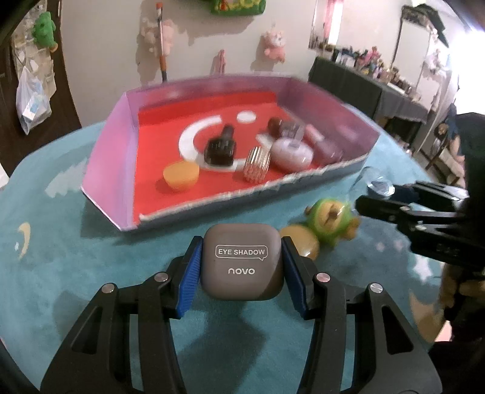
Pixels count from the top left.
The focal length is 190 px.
The pale oval case near (292, 155) lies, in relation to the black bottle, on the right side of it in the image.
Pushing the grey eye shadow case near (243, 263) to the pale oval case near (292, 155) moves it, in depth from the camera, farther
Moving the grey eye shadow case near (243, 263) over to the tray near (108, 157) requires a horizontal shift in the frame to the left.
Compared with the orange cup, the pale oval case near (292, 155) sits to the right in the photo.
With the studded cylinder as the reference, the orange cup lies to the left in the picture.
toward the grey eye shadow case near (243, 263), the camera-relative depth direction for the orange cup: closer
toward the grey eye shadow case near (243, 263), the camera-relative depth direction for the studded cylinder: closer
